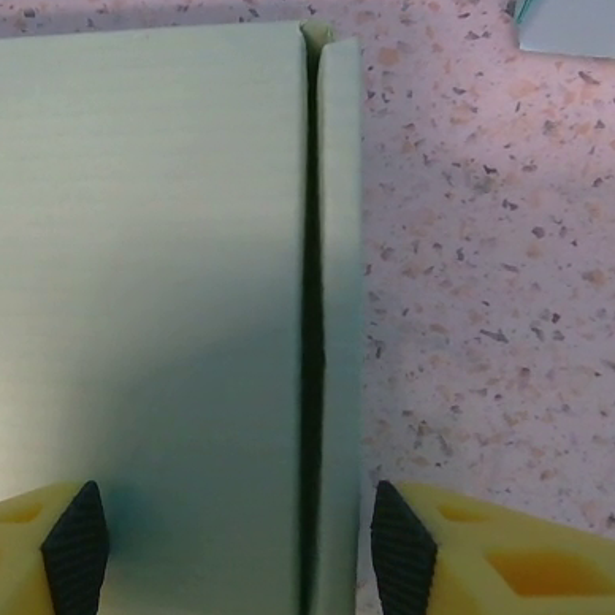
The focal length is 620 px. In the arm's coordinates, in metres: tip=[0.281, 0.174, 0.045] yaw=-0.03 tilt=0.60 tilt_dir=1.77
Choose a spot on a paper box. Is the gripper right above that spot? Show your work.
Paper box: pixel (22, 265)
Where the gripper would land: (236, 514)
Gap right in the picture ≈ -0.034 m
Gap up in the picture ≈ 0.038 m
Picture right, in the arm's axes = (cos(yaw), sin(yaw)) = (cos(-0.03), sin(-0.03)) = (1.000, -0.030)
Picture up, in the arm's axes = (-sin(yaw), cos(yaw)) = (0.030, 1.000)
Move = gap right × picture right + gap up × picture up = -0.034 × (1.000, -0.030) + 0.038 × (0.030, 1.000) = (-0.033, 0.039) m
New position = tip + move = (0.281, 0.174) + (-0.033, 0.039) = (0.248, 0.213) m
Length of the move = √((-0.033)² + 0.039²) = 0.051 m
Lined up (within 0.02 m)? 0.051 ≥ 0.02, so no
